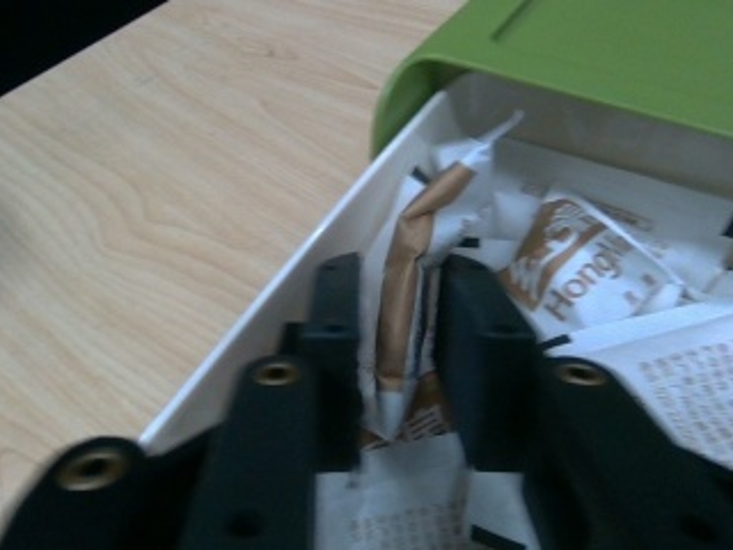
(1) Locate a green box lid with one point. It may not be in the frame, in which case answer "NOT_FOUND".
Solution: column 670, row 60
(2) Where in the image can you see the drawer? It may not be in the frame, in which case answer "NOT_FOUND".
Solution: column 294, row 294
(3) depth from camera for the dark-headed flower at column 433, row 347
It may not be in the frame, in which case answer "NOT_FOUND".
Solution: NOT_FOUND
